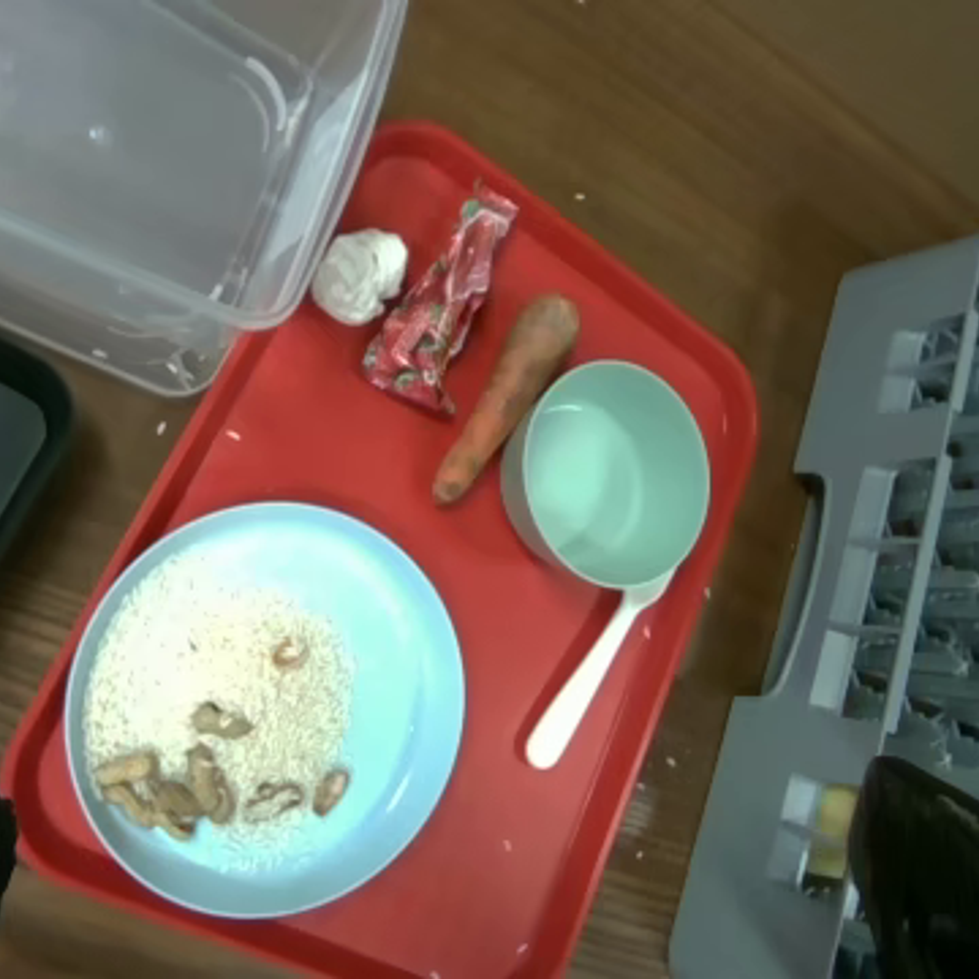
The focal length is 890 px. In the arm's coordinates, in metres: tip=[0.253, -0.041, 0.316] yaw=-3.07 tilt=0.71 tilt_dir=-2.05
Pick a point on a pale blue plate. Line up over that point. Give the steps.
Pale blue plate: at (286, 545)
Going straight down, the gripper lands at: (125, 653)
Gap right in the picture ≈ 0.070 m
Gap up in the picture ≈ 0.050 m
Picture right, in the arm's axes = (cos(yaw), sin(yaw)) = (cos(-3.07), sin(-3.07)) = (-0.997, -0.072)
Picture up, in the arm's axes = (-sin(yaw), cos(yaw)) = (0.072, -0.997)
Move = gap right · picture right + gap up · picture up = 0.070 · (-0.997, -0.072) + 0.050 · (0.072, -0.997) = (-0.066, -0.055) m
New position = tip + move = (0.253, -0.041) + (-0.066, -0.055) = (0.187, -0.096) m
Length of the move = √((-0.066)² + (-0.055)²) = 0.086 m
Lined up before moving (within 0.02 m)? 0.086 ≥ 0.02, so no
